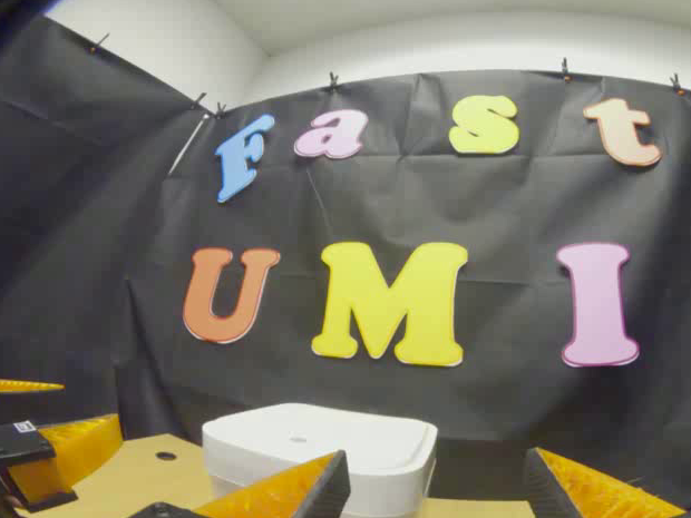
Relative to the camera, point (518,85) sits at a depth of 862 millimetres.
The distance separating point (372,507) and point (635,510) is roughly 192 millimetres.
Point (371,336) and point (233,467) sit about 531 millimetres from each other.
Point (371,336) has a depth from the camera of 741 millimetres.
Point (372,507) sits 191 millimetres from the camera.
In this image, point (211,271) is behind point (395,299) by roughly 223 millimetres.
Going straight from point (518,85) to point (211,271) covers 1082 millimetres.
